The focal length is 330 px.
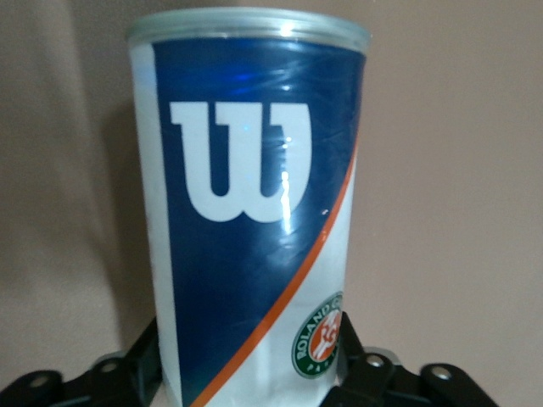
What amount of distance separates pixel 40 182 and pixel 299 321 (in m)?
0.136

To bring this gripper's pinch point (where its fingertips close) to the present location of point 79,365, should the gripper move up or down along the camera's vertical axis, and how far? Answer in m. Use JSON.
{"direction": "down", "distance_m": 0.026}

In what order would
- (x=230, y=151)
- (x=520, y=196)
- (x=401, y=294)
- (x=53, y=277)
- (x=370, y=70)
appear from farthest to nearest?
(x=520, y=196)
(x=401, y=294)
(x=370, y=70)
(x=53, y=277)
(x=230, y=151)

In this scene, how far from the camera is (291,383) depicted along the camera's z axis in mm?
106

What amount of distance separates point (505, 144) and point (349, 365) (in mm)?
273

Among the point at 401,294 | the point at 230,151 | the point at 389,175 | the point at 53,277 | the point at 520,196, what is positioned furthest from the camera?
the point at 520,196

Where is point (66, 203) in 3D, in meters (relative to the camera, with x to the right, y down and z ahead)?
(-0.101, 0.000, 0.159)

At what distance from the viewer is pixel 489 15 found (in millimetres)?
229

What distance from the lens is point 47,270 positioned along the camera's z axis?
0.160 metres

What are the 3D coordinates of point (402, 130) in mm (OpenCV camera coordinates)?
(94, -54, 238)

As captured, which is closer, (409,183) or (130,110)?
(130,110)

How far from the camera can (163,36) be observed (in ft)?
0.258

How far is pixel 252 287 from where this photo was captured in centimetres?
9.3

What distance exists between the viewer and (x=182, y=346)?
0.338 ft

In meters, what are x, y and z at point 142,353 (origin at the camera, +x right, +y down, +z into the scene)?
(-0.049, 0.055, 0.120)

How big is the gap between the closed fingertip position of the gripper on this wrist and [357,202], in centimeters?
11.7

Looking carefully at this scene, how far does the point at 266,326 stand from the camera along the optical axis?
0.321ft

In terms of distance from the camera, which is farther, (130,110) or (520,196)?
(520,196)

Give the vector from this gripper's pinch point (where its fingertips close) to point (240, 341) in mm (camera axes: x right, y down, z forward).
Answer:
(1, -19, -66)

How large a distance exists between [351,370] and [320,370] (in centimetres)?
1.1

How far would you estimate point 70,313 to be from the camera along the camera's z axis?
0.547 ft

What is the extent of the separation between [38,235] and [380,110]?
214 mm

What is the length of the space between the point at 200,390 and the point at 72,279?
102 millimetres

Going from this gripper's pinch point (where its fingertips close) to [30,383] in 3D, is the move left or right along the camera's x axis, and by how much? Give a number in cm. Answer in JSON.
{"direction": "left", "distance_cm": 6.3}

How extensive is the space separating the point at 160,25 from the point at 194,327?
0.083 metres

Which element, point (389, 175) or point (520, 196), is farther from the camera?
point (520, 196)

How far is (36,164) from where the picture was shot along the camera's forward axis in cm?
15.0
